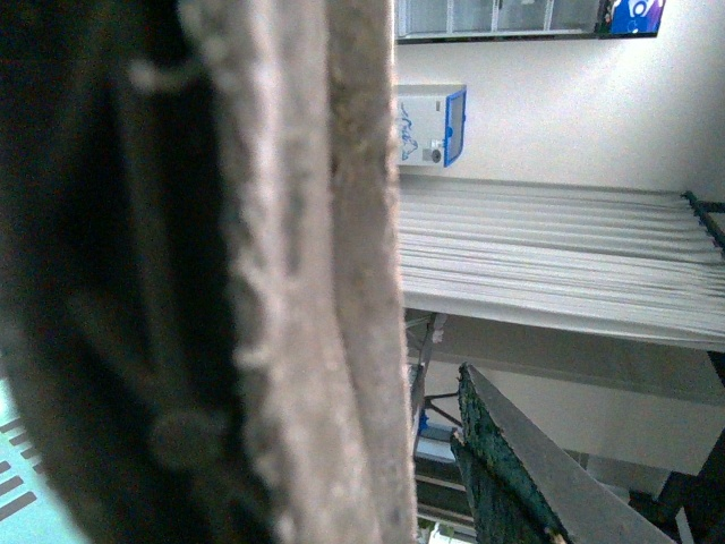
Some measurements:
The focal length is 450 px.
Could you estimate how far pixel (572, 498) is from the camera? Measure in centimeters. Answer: 6.3cm.
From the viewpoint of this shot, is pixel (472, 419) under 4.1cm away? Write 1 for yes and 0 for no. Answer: 0
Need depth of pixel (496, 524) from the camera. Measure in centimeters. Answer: 7.9cm.
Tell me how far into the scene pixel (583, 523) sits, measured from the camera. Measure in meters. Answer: 0.059m.
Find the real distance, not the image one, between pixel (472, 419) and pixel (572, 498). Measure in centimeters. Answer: 2.4cm.
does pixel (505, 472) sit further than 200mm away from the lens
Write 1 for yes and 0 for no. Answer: 0
